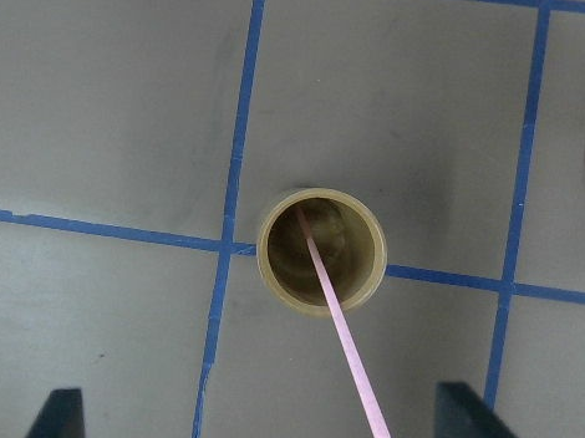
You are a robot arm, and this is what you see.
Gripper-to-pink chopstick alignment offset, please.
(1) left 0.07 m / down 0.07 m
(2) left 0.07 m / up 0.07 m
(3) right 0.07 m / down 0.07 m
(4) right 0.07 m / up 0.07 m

3

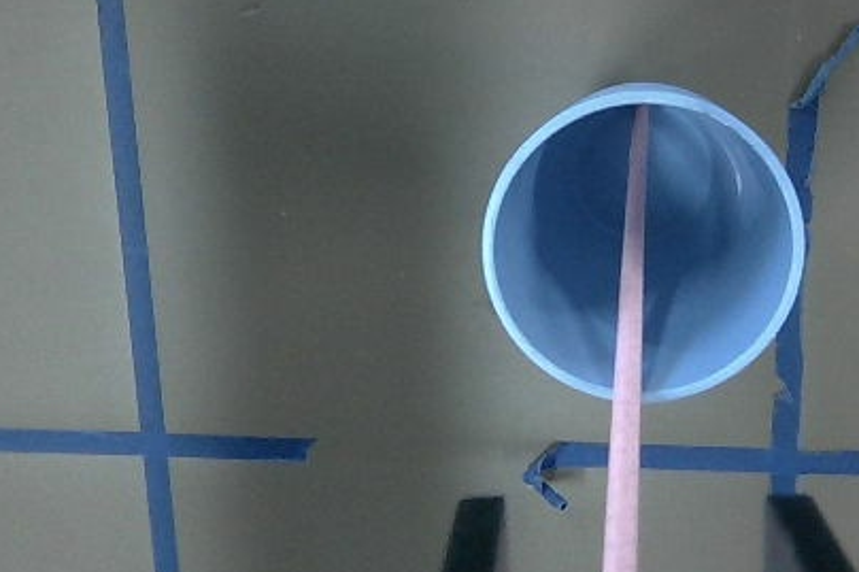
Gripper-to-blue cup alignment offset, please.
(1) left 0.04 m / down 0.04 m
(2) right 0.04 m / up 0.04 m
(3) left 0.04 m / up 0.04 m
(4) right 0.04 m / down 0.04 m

2

